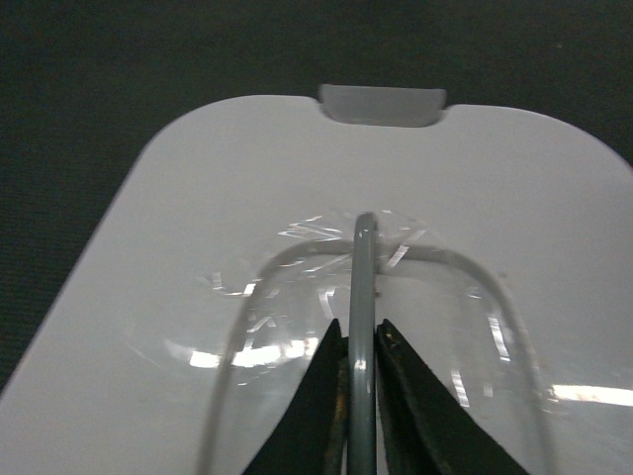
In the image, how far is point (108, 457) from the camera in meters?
0.112

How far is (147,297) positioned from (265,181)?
0.217ft

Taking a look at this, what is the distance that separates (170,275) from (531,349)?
0.398 ft

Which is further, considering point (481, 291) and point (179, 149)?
point (179, 149)

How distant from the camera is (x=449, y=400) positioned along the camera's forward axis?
0.070 m

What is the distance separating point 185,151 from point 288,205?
61 mm

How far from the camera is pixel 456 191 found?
0.160 m

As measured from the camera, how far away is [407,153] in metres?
0.176

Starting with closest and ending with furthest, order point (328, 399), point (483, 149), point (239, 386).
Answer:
point (328, 399)
point (239, 386)
point (483, 149)

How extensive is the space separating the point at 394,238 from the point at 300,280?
38 mm

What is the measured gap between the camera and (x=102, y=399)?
120 millimetres

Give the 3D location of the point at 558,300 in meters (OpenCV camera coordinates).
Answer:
(0.077, 0.018, 0.129)

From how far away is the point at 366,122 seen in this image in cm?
19.4

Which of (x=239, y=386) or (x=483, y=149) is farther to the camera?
(x=483, y=149)

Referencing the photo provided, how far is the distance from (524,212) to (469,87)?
12.9 centimetres

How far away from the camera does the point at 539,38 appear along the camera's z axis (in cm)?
27.8

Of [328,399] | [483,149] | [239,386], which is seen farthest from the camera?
[483,149]

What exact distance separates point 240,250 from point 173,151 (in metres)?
0.070

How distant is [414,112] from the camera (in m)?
0.199

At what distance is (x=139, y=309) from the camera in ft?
0.437

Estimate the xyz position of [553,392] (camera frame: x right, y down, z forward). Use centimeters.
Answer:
(6.5, 4.2, 11.2)

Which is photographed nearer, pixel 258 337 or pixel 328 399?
pixel 328 399

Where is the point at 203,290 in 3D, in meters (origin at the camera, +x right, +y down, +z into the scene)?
(-0.042, 0.015, 0.139)
